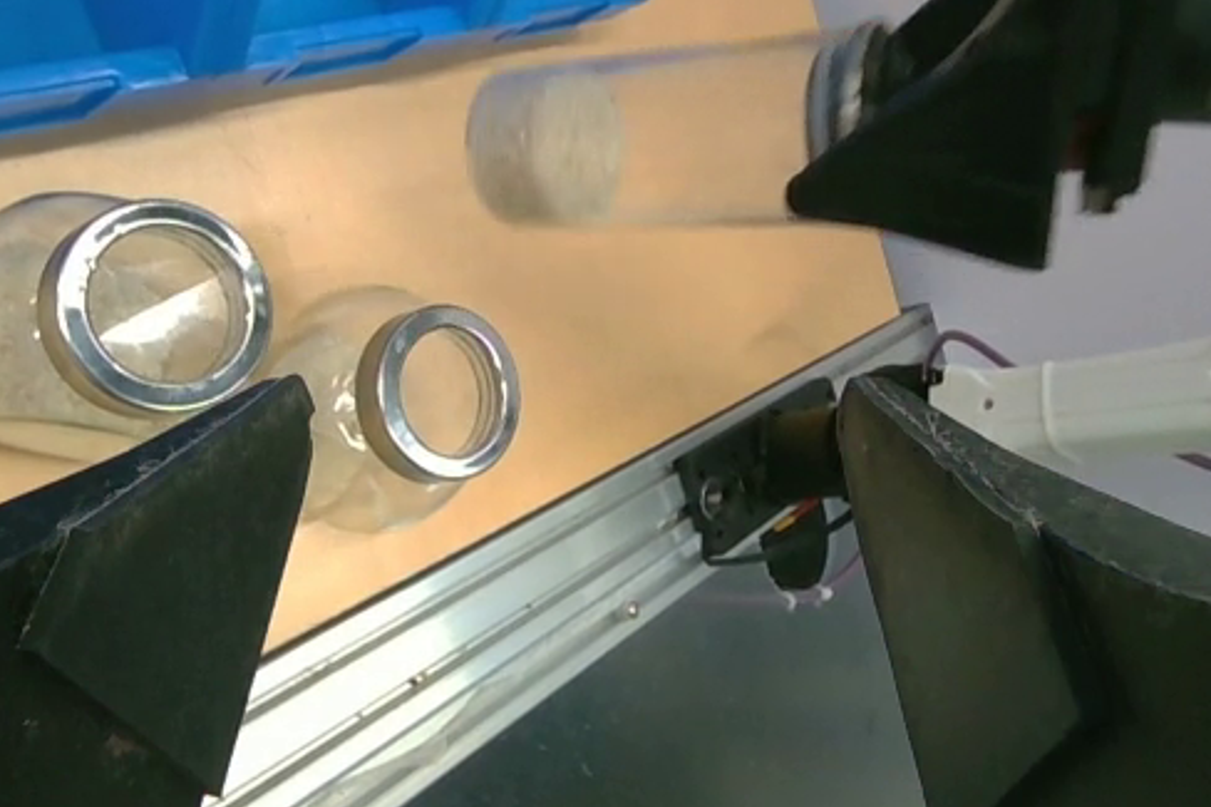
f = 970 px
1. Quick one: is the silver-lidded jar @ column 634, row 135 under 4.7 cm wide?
No.
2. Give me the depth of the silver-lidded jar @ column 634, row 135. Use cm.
33.5
